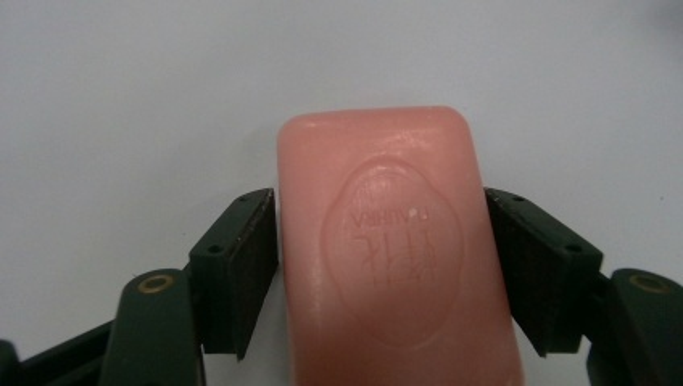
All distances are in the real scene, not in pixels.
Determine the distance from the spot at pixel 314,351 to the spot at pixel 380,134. approx. 0.050 m
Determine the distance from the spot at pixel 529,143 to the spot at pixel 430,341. approx. 0.081 m
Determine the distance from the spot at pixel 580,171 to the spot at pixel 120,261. approx. 0.151 m
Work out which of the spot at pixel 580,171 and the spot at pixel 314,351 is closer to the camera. the spot at pixel 314,351
